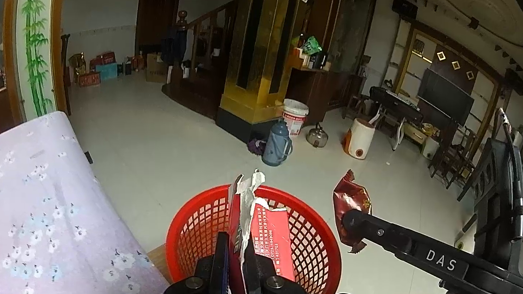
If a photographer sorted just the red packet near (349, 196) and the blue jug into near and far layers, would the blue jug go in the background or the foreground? The background
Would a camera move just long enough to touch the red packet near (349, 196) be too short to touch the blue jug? Yes
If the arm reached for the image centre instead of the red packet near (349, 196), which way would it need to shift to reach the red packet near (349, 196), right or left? Right
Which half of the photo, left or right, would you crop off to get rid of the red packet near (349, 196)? Right
